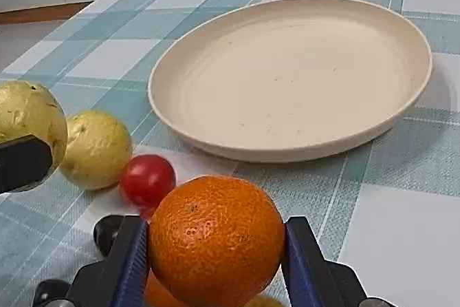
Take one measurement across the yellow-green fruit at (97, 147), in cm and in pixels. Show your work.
Physical size ~ 4.6 cm
Endpoints: (91, 189), (103, 111)
Size in pixels = sqrt((103 - 91)**2 + (189 - 111)**2) = 79 px
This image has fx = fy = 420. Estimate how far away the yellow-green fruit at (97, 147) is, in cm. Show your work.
Distance from the camera = focal length * physical size / size in pixels = 420 * 4.6 / 79 = 24.5 cm
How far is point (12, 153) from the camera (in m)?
0.150
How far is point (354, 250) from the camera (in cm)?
18.5
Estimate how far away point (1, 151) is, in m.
0.147
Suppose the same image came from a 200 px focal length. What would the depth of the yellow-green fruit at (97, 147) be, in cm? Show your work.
Distance from the camera = focal length * physical size / size in pixels = 200 * 4.6 / 79 = 11.6 cm
